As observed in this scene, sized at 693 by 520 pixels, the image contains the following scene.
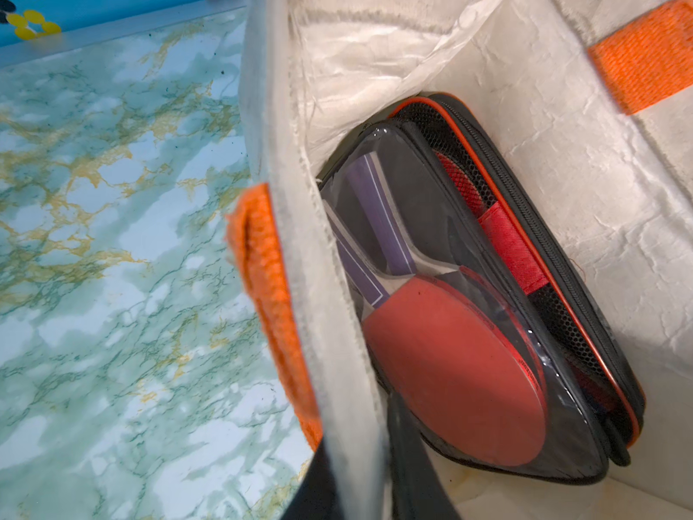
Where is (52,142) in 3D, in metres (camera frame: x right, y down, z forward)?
(-0.286, -0.107, 0.292)

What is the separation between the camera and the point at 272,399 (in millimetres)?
297

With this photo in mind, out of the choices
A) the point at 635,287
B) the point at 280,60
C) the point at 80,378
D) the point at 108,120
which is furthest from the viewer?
the point at 108,120

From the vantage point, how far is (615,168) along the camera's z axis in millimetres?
161

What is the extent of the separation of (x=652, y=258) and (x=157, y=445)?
0.411 metres

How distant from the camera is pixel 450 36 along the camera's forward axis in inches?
5.50

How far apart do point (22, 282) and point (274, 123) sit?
347 mm

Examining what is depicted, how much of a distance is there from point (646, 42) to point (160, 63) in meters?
0.403

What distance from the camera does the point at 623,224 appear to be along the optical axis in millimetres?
175

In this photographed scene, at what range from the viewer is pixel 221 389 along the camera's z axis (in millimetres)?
292

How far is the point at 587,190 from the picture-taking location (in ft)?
0.579

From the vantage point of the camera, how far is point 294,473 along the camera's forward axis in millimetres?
293

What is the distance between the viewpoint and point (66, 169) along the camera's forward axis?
0.292 meters

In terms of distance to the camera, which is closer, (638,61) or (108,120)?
(638,61)

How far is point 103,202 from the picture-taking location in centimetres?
29.3

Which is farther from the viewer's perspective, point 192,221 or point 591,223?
point 192,221

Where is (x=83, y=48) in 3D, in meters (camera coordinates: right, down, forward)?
(-0.272, -0.206, 0.306)

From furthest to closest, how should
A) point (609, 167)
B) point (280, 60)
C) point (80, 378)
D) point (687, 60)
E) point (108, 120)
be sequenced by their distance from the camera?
1. point (108, 120)
2. point (80, 378)
3. point (609, 167)
4. point (687, 60)
5. point (280, 60)

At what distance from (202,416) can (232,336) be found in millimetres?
72

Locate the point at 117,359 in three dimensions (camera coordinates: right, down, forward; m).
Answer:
(-0.210, 0.085, 0.282)

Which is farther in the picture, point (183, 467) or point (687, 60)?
point (183, 467)

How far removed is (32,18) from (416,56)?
0.412 metres

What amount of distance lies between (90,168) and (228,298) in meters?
0.179
